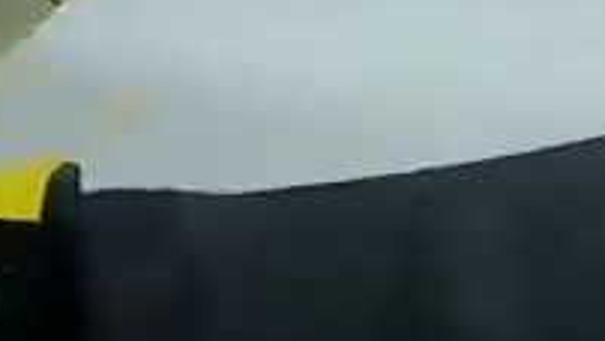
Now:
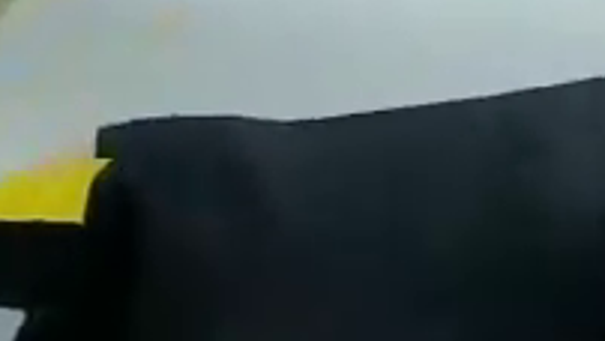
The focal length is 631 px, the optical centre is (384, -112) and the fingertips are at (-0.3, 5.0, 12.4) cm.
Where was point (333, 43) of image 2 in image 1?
[282, 120]
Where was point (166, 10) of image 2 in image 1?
[121, 93]
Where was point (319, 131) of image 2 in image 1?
[260, 202]
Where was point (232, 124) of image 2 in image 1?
[177, 196]
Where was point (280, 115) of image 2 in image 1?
[223, 189]
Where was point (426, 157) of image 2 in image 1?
[350, 224]
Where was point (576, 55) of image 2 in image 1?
[492, 135]
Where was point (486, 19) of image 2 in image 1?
[413, 102]
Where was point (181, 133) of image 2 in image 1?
[132, 201]
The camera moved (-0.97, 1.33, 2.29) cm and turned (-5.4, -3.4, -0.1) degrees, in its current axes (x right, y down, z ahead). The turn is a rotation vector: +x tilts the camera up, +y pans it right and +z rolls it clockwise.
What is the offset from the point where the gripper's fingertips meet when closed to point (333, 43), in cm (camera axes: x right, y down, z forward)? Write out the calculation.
Match in image 1: (282, 120)
Lens distortion: too large to triangulate
Estimated depth ≈ 18.5 cm
Right of the camera ≈ -1.5 cm
Down from the camera ≈ 4.7 cm
From the fingertips = (right, down, depth) − fingertips = (-1.5, 4.7, 18.5) − (-0.3, 5.0, 12.4) = (-1.2, -0.3, 6.1) cm
Is that point where the fingertips would close? no
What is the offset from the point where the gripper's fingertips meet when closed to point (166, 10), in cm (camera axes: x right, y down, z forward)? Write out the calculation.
Match in image 1: (121, 93)
Lens distortion: too large to triangulate
Estimated depth ≈ 19.2 cm
Right of the camera ≈ -7.0 cm
Down from the camera ≈ 3.9 cm
From the fingertips = (right, down, depth) − fingertips = (-7.0, 3.9, 19.2) − (-0.3, 5.0, 12.4) = (-6.7, -1.1, 6.8) cm
Is that point where the fingertips would close? no
